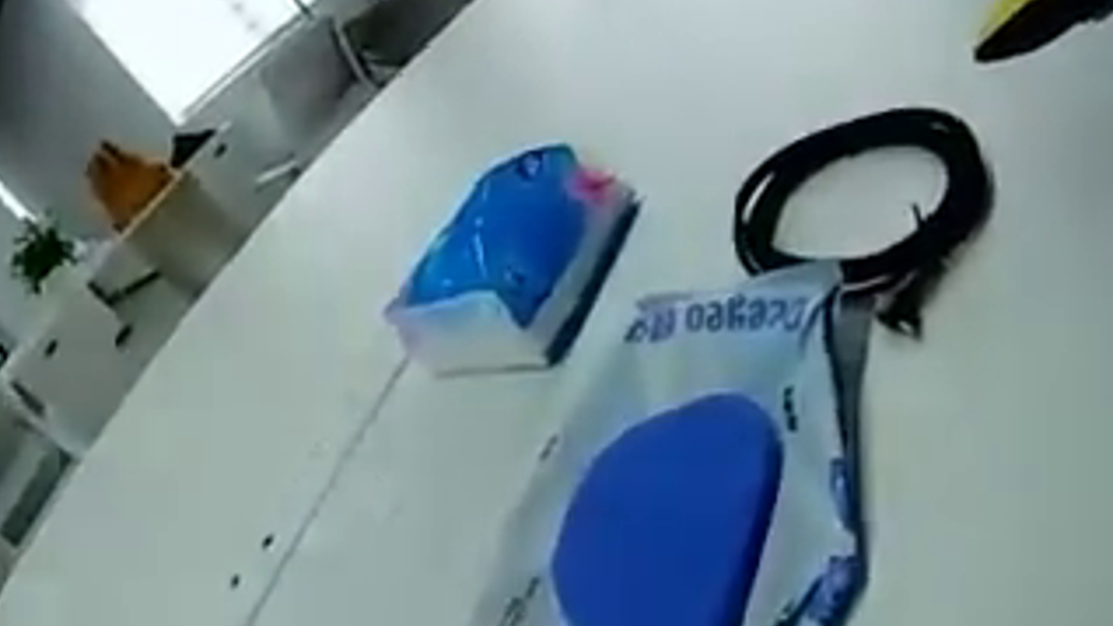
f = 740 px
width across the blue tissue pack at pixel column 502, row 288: 91mm
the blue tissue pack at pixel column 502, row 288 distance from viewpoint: 379mm
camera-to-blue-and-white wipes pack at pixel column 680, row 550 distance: 247mm
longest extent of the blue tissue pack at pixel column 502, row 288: 148mm
